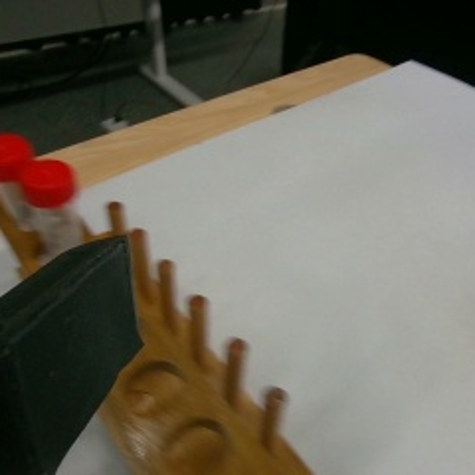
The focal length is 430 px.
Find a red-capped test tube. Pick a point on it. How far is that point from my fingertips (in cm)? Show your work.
Where the fingertips would meet: at (337, 266), depth ≈ 11.4 cm
Red-capped test tube: at (48, 181), depth ≈ 17.2 cm
Forward = object depth - fingertip depth = 17.2 - 11.4 = 5.8 cm
Right of the fingertips ≈ -11.1 cm
Down from the fingertips ≈ -3.1 cm
Distance = √(forward² + right² + down²) = √(5.8² + (-11.1)² + (-3.1)²) = 12.9 cm
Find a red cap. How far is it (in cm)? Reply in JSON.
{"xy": [4, 153], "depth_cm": 17.9}
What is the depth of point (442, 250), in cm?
36.6
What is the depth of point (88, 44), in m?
1.98
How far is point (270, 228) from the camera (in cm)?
35.9
